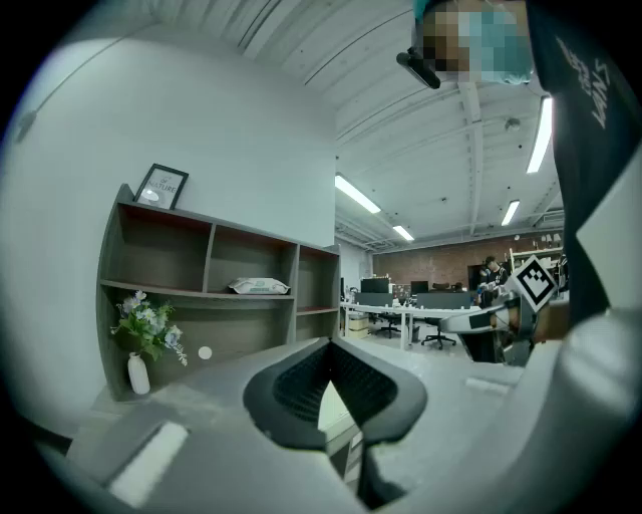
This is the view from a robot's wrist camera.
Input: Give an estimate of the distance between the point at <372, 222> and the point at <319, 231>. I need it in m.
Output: 3.353
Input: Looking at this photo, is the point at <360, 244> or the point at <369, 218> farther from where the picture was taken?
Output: point at <360, 244>
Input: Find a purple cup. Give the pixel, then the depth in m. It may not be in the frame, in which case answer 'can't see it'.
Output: can't see it
